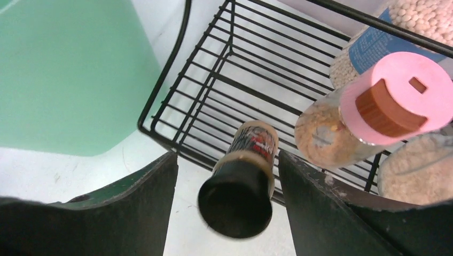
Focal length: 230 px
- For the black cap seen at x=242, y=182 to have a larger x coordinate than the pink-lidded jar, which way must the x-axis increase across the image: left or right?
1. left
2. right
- 1.
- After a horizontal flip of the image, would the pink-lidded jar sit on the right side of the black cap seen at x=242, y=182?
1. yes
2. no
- 2.
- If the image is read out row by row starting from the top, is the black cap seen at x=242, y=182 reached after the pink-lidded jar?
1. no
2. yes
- 2.
